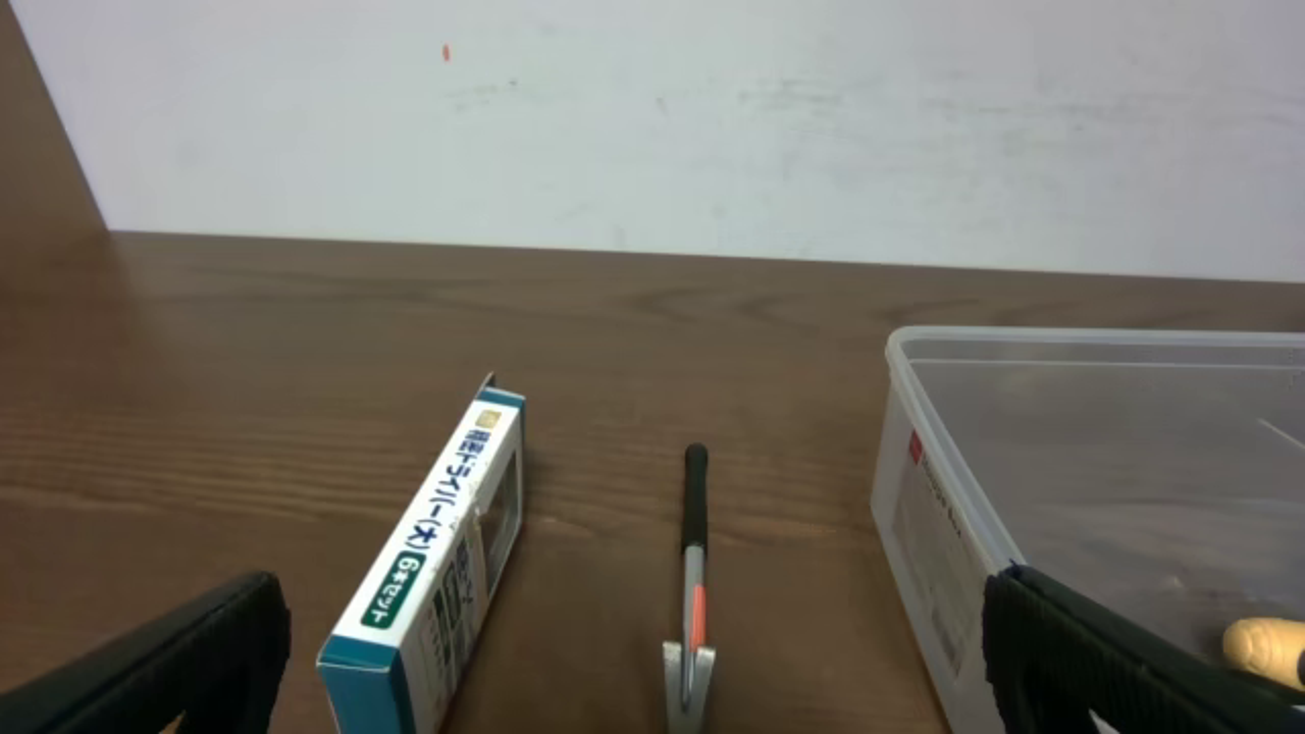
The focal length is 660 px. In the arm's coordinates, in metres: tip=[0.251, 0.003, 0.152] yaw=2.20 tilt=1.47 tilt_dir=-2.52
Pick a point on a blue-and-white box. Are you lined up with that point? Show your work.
Blue-and-white box: pixel (378, 659)
Spot straight below the gripper: below the image
Gap right in the image ~ -0.036 m
Gap up in the image ~ -0.009 m (as if seen from straight overhead; perspective puts the point's pixel above the landing spot)
Image right, in the arm's axes = (cos(yaw), sin(yaw)) = (cos(2.20), sin(2.20)) = (-0.589, 0.808)
Image up, in the arm's axes = (-sin(yaw), cos(yaw)) = (-0.808, -0.589)
Move = gap right * image right + gap up * image up = -0.036 * (-0.589, 0.808) + (-0.009) * (-0.808, -0.589) = (0.028, -0.024) m
Goal = tip + move = (0.251, 0.003) + (0.028, -0.024) = (0.279, -0.021) m
Distance to move = sqrt(0.028**2 + (-0.024)**2) = 0.037 m
Lined up (within 0.02 m)? 0.037 >= 0.02, so no
